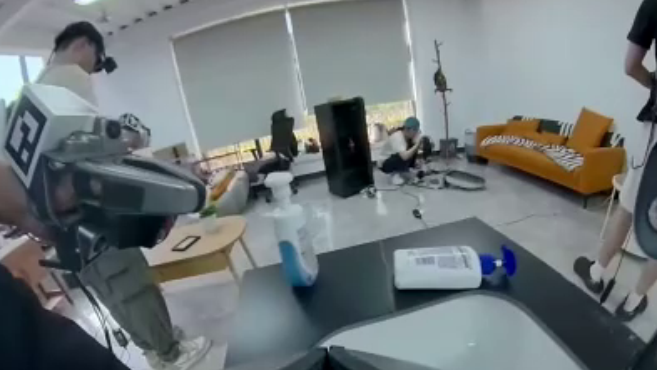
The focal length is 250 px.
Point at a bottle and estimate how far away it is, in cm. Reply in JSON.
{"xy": [290, 218], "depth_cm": 33.4}
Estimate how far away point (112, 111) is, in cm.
299.9
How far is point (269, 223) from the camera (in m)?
2.583
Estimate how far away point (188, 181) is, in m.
0.183
